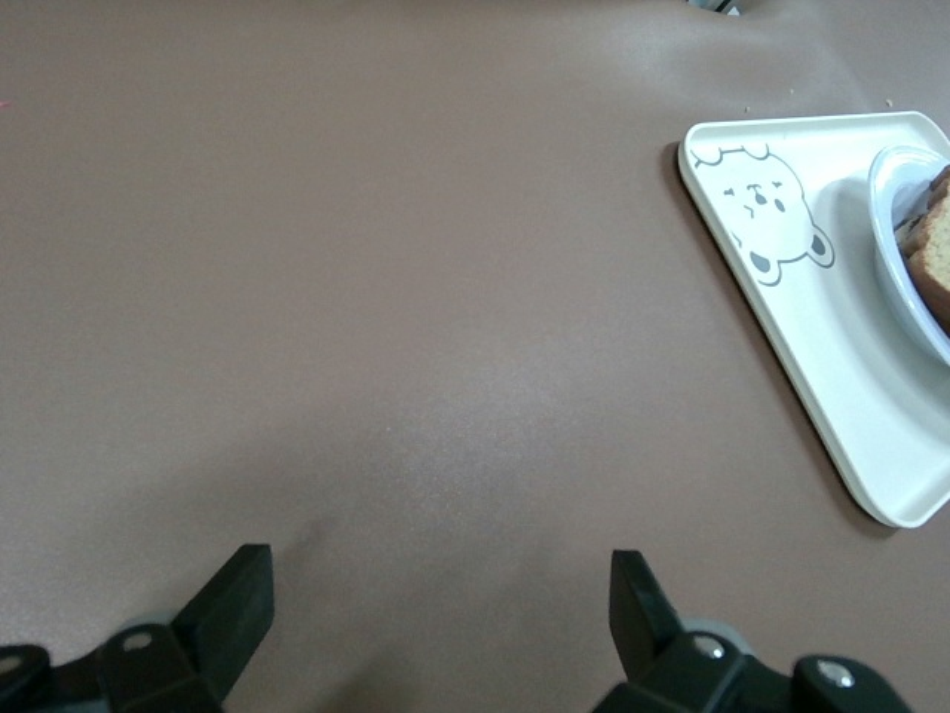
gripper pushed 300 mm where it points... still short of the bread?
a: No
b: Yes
a
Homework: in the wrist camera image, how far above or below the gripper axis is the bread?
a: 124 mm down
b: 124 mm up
b
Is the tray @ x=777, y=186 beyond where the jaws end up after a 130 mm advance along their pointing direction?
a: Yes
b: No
a
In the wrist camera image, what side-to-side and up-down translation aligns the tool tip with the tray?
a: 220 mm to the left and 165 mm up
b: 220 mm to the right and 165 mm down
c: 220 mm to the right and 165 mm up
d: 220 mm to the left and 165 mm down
c
